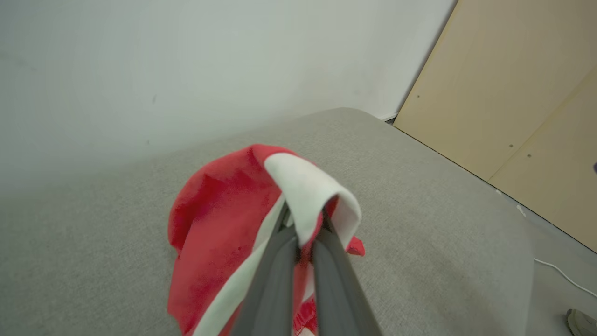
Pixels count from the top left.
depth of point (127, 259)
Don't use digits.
eight inches
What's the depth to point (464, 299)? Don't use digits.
ten inches
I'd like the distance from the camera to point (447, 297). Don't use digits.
ten inches
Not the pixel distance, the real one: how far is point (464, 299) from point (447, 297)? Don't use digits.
one inch
